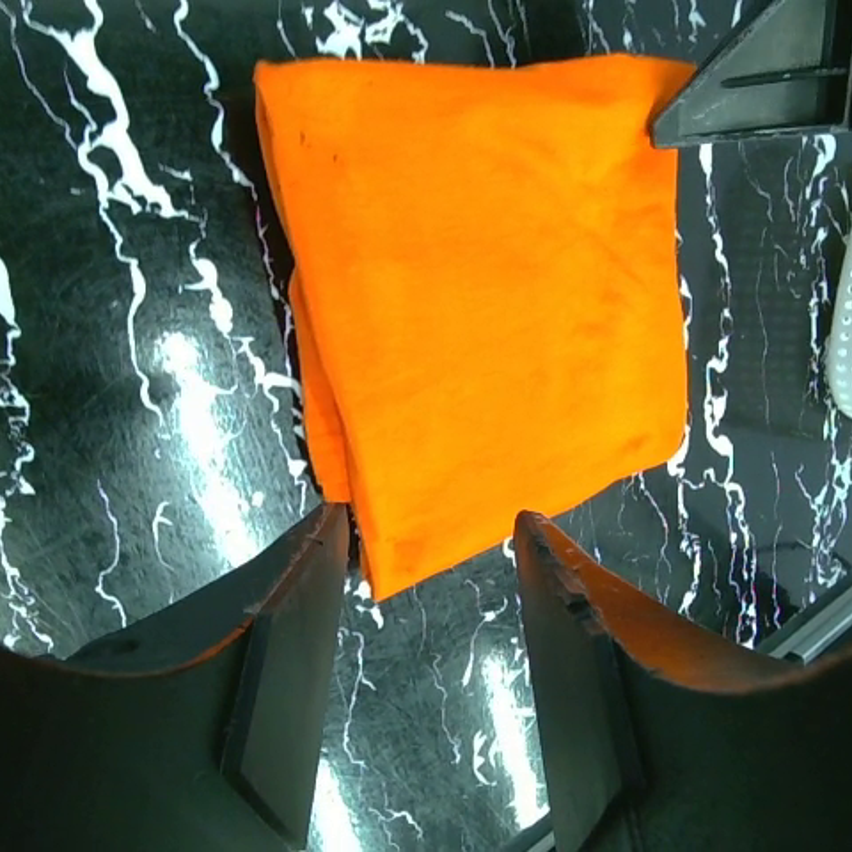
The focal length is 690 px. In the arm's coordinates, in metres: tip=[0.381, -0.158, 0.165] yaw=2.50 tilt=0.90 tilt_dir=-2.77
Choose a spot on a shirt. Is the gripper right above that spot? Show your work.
Shirt: pixel (490, 286)
Spot straight below the gripper: (221, 433)
Offset right in the picture: about 0.107 m
Offset up in the picture: about 0.061 m
Picture right, in the arm's axes = (cos(yaw), sin(yaw)) = (cos(2.50), sin(2.50)) = (-0.801, 0.598)
Picture up, in the arm's axes = (-sin(yaw), cos(yaw)) = (-0.598, -0.801)
Move = offset right * picture right + offset up * picture up = 0.107 * (-0.801, 0.598) + 0.061 * (-0.598, -0.801) = (-0.122, 0.015) m
New position = tip + move = (0.381, -0.158) + (-0.122, 0.015) = (0.259, -0.143) m
Length of the move = sqrt((-0.122)^2 + 0.015^2) = 0.123 m
Lined up (within 0.02 m)? 0.123 >= 0.02, so no
